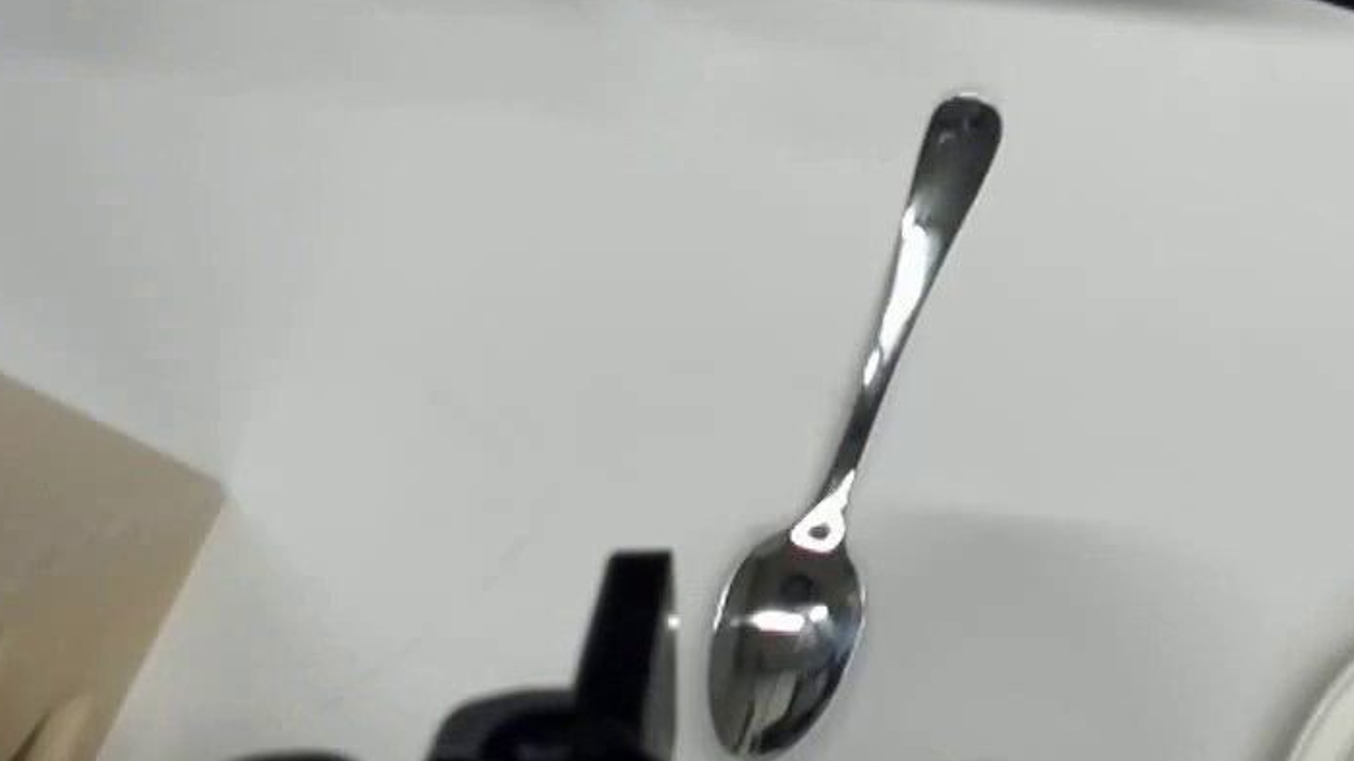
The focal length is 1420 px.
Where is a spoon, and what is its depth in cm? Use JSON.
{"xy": [864, 420], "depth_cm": 37.0}
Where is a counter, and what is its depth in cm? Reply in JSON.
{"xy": [468, 167], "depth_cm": 36.2}
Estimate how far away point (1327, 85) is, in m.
0.366
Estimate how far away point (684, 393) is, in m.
0.368
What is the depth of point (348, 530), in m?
0.368
